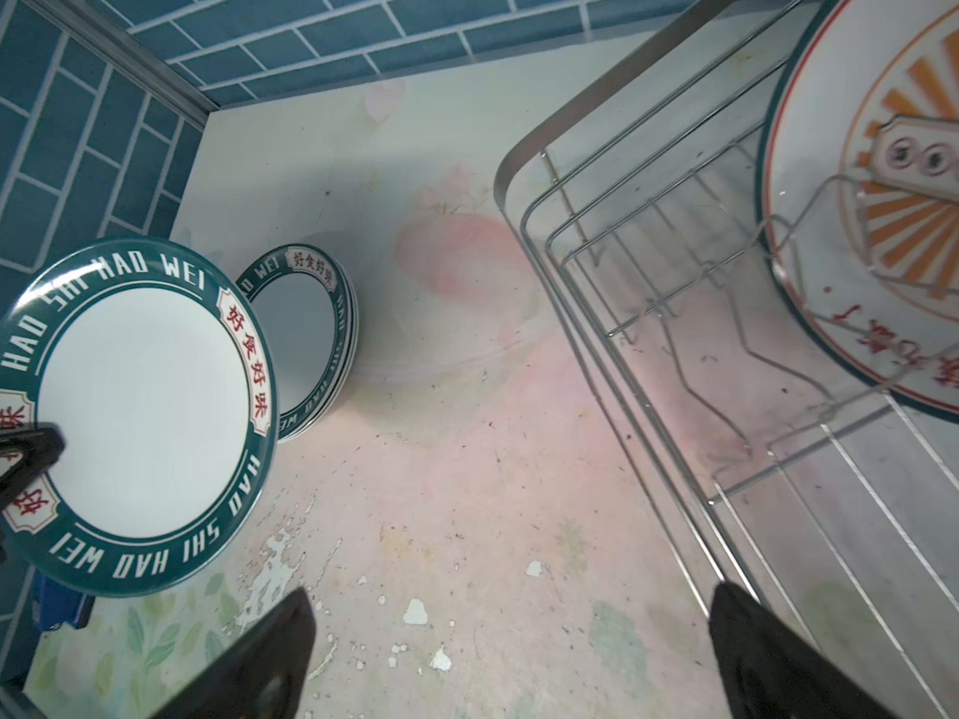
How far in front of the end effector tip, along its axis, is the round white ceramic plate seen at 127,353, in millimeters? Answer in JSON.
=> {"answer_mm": 145}
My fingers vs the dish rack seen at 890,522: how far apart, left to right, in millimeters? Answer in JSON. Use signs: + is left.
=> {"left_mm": -208}
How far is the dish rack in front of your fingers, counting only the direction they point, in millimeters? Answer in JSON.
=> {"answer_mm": 97}
